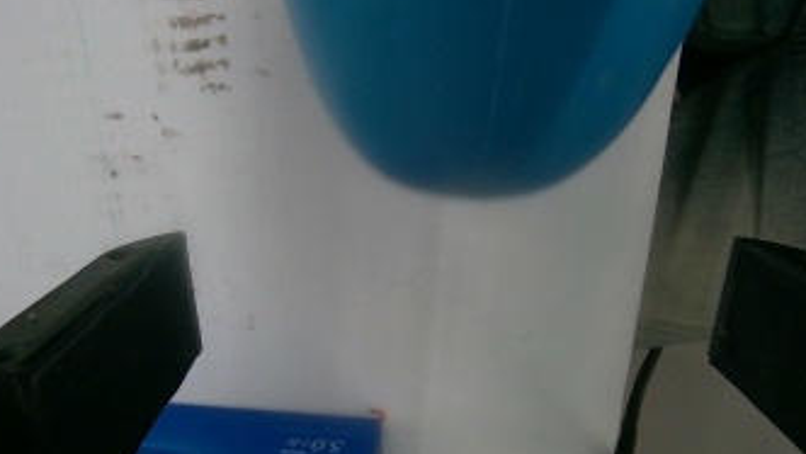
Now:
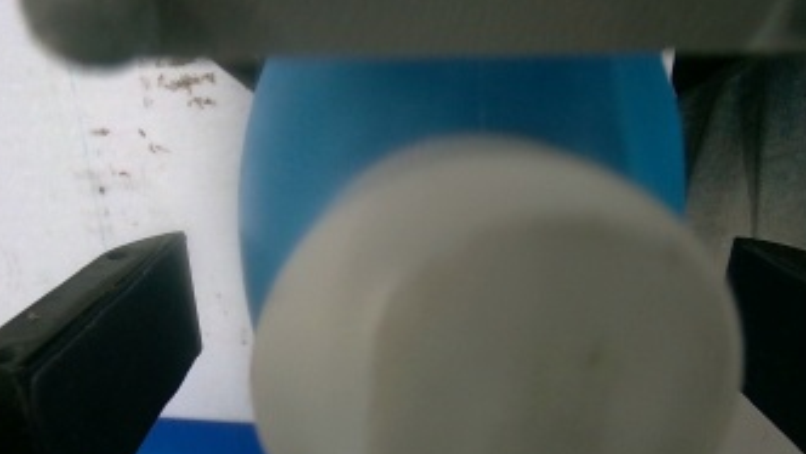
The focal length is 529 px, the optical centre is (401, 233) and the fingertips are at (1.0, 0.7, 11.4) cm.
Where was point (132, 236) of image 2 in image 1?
[140, 225]
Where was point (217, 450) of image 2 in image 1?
[223, 434]
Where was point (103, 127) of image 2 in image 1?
[116, 111]
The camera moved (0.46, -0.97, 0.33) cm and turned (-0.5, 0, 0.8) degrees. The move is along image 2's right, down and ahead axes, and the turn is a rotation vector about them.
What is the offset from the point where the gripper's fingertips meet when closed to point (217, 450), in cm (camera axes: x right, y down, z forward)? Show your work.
In image 1: (223, 434)
Lens distortion: small
Without the rotation = (223, 434) rotated by (0.5, 0, -0.8) degrees = (226, 431)
Disparity in y = 431 - 450 = -19 px
Pixels from centre = 431 - 233 = 198 px
Depth = (focal length × move down - pixels from centre × move ahead) / disparity = (529 × (-0.97) - 198 × 0.33) / (-19) = (-513.13 - 65.34) / (-19) = -578.47 / (-19) = 30.4 cm
Right of the camera ≈ -10.7 cm
Down from the camera ≈ 12.6 cm
Offset = (right, down, depth) - fingertips = (-10.7, 12.6, 30.4) - (1.0, 0.7, 11.4) = (-11.7, 11.9, 19.0) cm
Between the fingers? no
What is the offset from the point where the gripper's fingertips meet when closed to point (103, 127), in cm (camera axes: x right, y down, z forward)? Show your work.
In image 1: (116, 111)
Lens distortion: small
Without the rotation = (116, 111) rotated by (0.5, 0, -0.8) degrees = (114, 110)
Disparity in y = 110 - 127 = -17 px
Pixels from centre = 110 - 233 = -123 px
Depth = (focal length × move down - pixels from centre × move ahead) / disparity = (529 × (-0.97) - (-123) × 0.33) / (-17) = (-513.13 - (-40.59)) / (-17) = -472.54 / (-17) = 27.8 cm
Right of the camera = (x - centre x) × depth / focal length = (103 - 401) × 27.8 / 529 = -15.7 cm
Down from the camera = (y - centre y) × depth / focal length = (127 - 233) × 27.8 / 529 = -5.6 cm
Offset = (right, down, depth) - fingertips = (-15.7, -5.6, 27.8) - (1.0, 0.7, 11.4) = (-16.7, -6.3, 16.4) cm
Between the fingers? no
